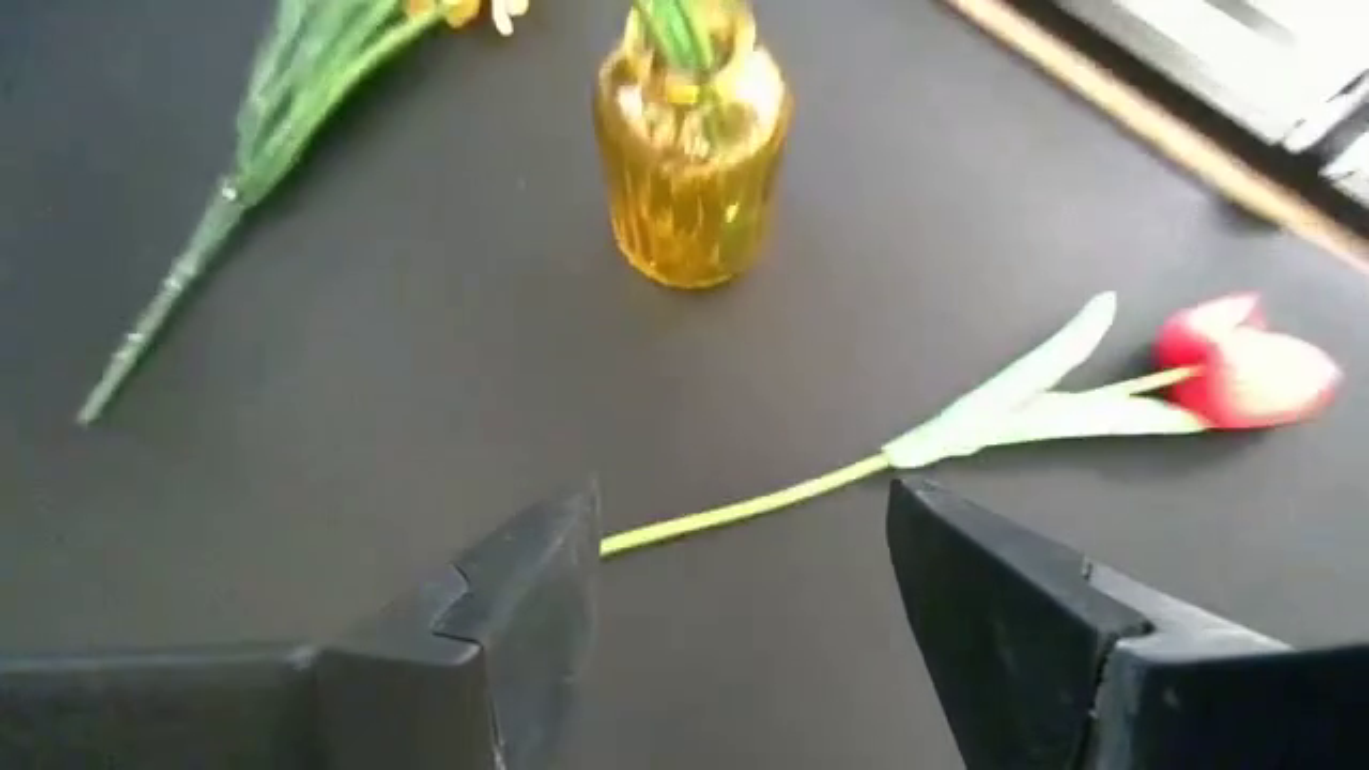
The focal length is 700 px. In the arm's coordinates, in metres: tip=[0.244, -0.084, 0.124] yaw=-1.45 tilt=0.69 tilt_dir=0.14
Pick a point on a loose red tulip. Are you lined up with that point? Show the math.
Loose red tulip: pixel (1241, 371)
Going straight down, the gripper lands at: (737, 569)
Gap right in the picture ~ 0.174 m
Gap up in the picture ~ 0.064 m
Picture right, in the arm's axes = (cos(yaw), sin(yaw)) = (cos(-1.45), sin(-1.45)) = (0.121, -0.993)
Picture up, in the arm's axes = (-sin(yaw), cos(yaw)) = (0.993, 0.121)
Move = gap right * picture right + gap up * picture up = 0.174 * (0.121, -0.993) + 0.064 * (0.993, 0.121) = (0.085, -0.165) m
Target = tip + move = (0.244, -0.084) + (0.085, -0.165) = (0.329, -0.249) m
Length of the move = sqrt(0.085**2 + (-0.165)**2) = 0.186 m
Lined up (within 0.02 m)? 0.186 >= 0.02, so no
